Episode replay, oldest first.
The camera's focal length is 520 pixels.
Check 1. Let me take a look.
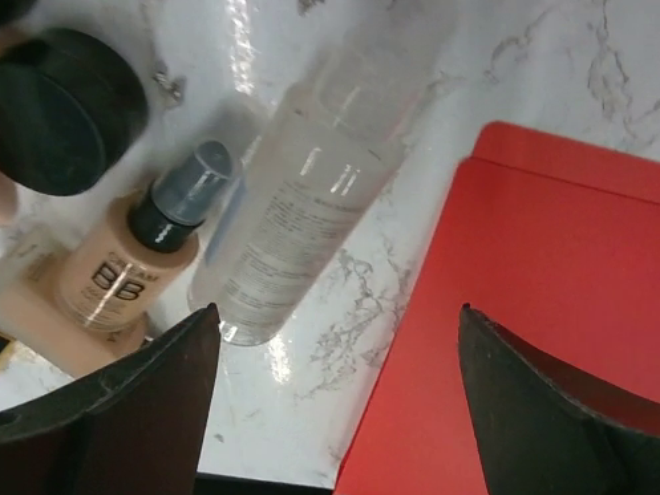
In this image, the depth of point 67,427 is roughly 7 cm.
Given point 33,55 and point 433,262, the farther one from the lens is point 433,262.
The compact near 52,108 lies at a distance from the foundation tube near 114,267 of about 6 cm.
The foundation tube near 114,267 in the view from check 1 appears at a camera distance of 19 cm.
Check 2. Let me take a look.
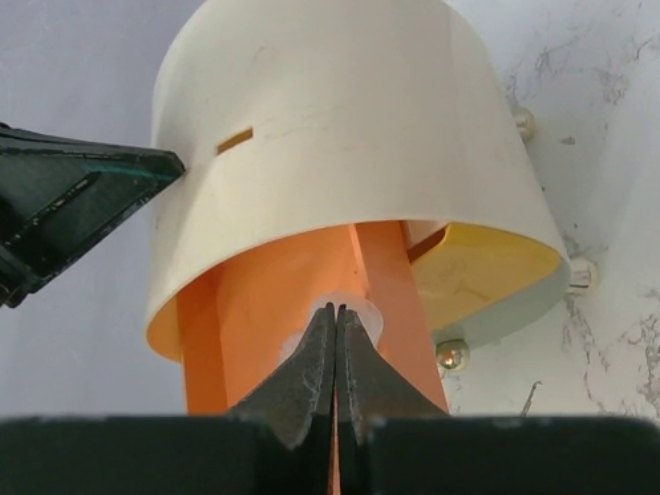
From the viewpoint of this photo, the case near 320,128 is 22 cm away.
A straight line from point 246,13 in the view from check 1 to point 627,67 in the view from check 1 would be 12 cm long.
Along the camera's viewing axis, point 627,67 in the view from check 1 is 15 cm out.
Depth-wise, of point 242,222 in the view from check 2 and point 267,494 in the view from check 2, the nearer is point 267,494 in the view from check 2.
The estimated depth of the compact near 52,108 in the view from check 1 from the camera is 15 cm.
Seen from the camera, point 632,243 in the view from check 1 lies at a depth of 19 cm.
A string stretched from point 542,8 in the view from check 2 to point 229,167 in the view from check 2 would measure 31 cm.
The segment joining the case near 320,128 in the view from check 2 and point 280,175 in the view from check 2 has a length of 3 cm.
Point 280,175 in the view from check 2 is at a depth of 21 cm.
